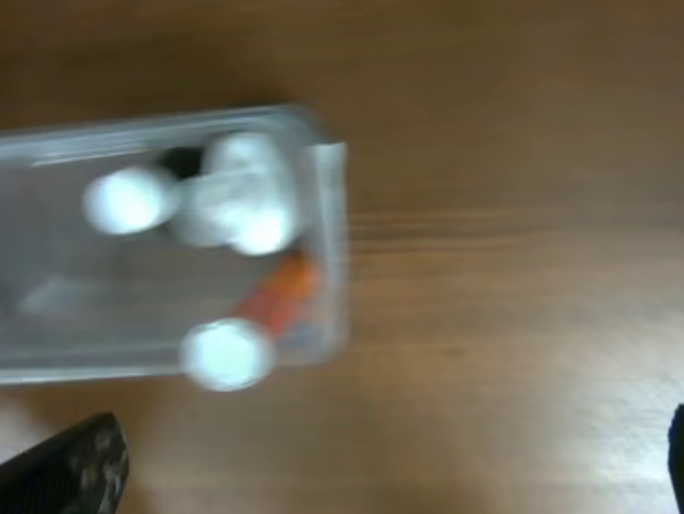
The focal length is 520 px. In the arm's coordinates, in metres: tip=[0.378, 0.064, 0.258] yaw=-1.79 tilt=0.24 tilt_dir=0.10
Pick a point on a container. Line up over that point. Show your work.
Container: pixel (20, 298)
Spot straight below the gripper: (411, 223)
Error right in the image ≈ -0.300 m
Error up in the image ≈ -0.063 m
Image right, in the arm's axes = (cos(yaw), sin(yaw)) = (cos(-1.79), sin(-1.79)) = (-0.217, -0.976)
Image up, in the arm's axes = (-sin(yaw), cos(yaw)) = (0.976, -0.217)
Move = error right * image right + error up * image up = -0.300 * (-0.217, -0.976) + (-0.063) * (0.976, -0.217) = (0.004, 0.306) m
Target = tip + move = (0.378, 0.064) + (0.004, 0.306) = (0.382, 0.370) m
Distance to move = sqrt(0.004^2 + 0.306^2) = 0.306 m
Lined up before moving (within 0.02 m)? 0.306 >= 0.02, so no
